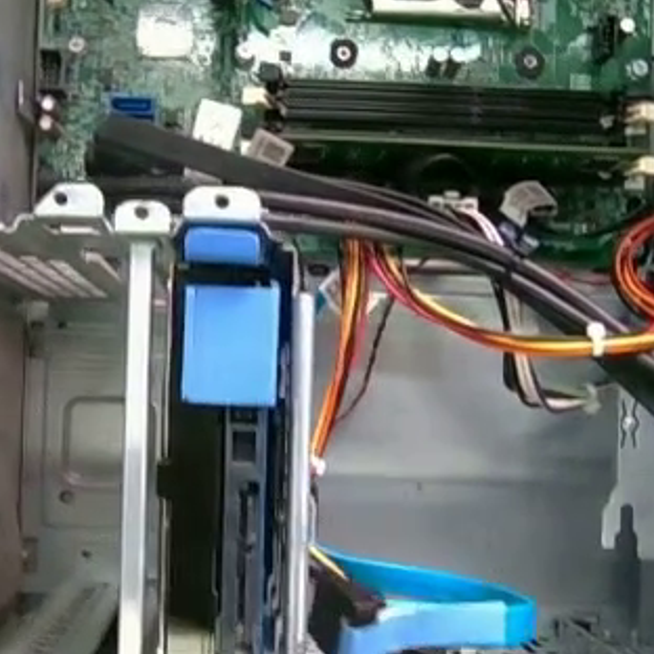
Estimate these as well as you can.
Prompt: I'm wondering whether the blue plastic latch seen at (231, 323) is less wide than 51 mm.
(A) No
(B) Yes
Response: B

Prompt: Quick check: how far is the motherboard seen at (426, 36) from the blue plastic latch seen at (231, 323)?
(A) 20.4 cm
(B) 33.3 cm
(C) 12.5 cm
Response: A

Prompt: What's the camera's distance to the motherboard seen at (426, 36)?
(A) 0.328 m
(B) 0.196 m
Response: A

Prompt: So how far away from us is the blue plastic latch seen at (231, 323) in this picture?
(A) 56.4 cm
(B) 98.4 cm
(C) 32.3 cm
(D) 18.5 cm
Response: D

